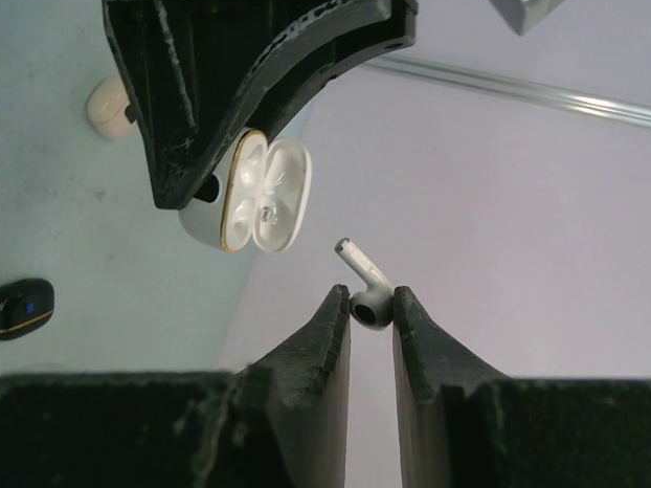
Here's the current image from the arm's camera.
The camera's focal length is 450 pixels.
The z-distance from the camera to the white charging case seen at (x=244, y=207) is 19 cm.
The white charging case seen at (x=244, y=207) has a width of 6 cm.
